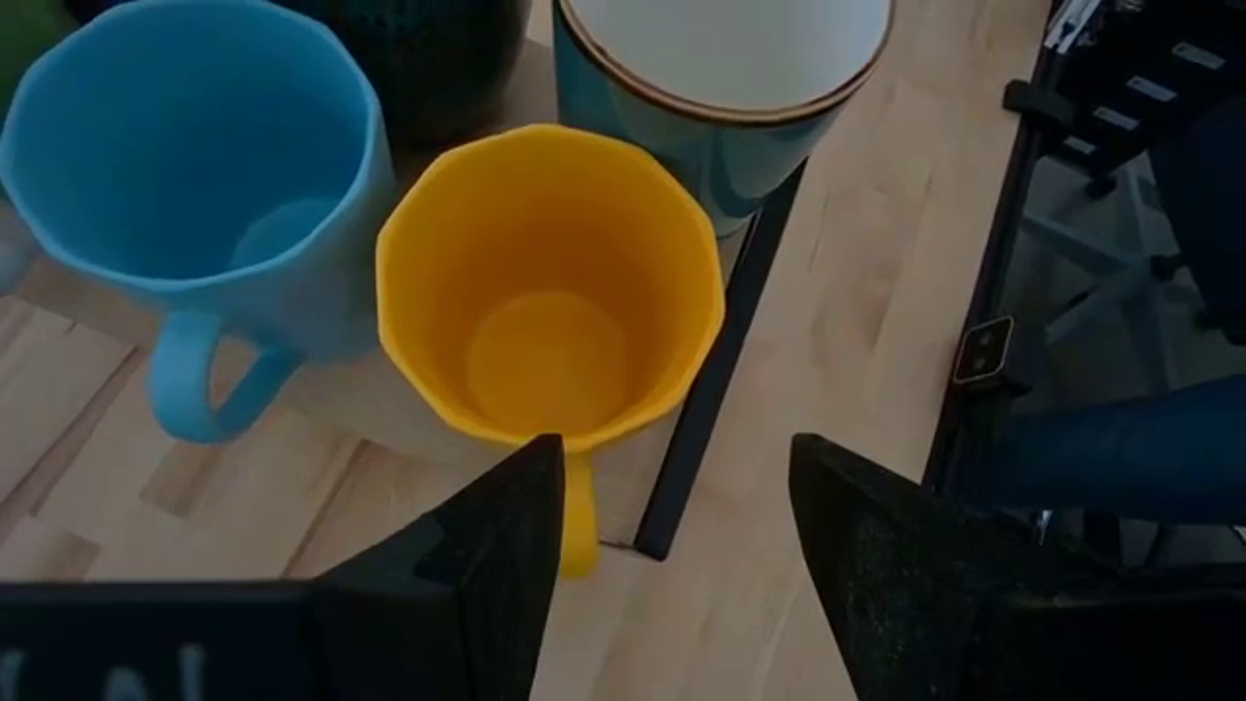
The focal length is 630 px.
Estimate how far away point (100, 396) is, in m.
0.362
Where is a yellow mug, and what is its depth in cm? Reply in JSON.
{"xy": [551, 279], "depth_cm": 23.2}
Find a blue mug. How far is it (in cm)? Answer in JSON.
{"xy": [715, 80], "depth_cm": 15.7}
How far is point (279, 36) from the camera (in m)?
0.173
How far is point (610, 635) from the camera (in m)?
0.374
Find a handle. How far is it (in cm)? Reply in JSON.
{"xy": [180, 376], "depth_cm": 15.2}
